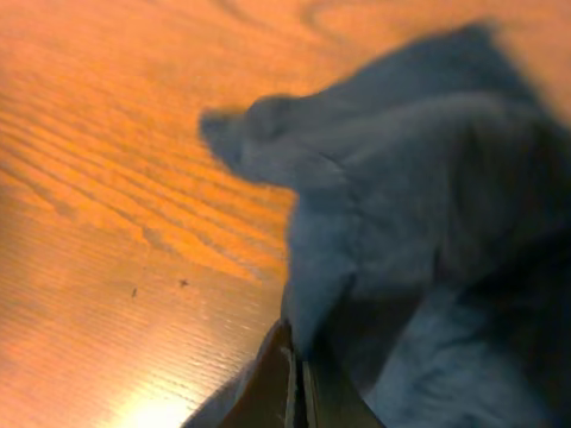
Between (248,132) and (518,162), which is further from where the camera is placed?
(248,132)

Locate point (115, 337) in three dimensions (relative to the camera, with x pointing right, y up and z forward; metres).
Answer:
(-0.121, -0.088, 0.279)

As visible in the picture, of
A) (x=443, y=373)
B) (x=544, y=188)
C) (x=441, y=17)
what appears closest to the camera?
(x=443, y=373)

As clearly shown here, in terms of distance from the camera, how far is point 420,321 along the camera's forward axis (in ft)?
0.84

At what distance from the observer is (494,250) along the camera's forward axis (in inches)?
10.20

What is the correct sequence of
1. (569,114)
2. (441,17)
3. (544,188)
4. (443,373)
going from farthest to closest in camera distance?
(441,17) → (569,114) → (544,188) → (443,373)

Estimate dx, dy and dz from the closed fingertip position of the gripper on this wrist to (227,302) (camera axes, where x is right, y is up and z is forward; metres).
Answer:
(-0.044, -0.029, 0.183)

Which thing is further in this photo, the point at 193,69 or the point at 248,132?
the point at 193,69

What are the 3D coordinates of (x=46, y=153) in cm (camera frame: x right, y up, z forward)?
(-20.2, 5.1, 33.1)

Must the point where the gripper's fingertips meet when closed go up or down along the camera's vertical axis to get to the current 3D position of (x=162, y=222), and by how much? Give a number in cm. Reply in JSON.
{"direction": "up", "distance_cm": 2.8}

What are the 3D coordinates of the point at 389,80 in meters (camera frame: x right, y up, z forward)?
(0.086, 0.110, 0.313)

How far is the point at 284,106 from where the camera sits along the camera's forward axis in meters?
0.32

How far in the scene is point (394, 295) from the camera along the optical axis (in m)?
0.26

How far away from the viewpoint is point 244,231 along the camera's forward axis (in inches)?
11.53

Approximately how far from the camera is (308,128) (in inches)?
12.01

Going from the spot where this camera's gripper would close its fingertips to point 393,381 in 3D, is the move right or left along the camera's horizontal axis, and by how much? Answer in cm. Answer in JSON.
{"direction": "right", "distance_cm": 6.8}

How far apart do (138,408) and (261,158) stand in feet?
0.65

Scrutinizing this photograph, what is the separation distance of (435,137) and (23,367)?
34.2 centimetres

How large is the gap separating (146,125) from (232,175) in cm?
9.0

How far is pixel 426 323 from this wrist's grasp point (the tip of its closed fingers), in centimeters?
18.8

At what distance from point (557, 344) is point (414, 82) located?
214 millimetres

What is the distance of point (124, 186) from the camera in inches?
12.38

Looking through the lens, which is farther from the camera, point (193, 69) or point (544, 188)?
point (193, 69)

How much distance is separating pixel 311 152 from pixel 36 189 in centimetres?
22.8

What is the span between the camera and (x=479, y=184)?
10.57 inches

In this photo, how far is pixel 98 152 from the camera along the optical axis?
1.070 feet
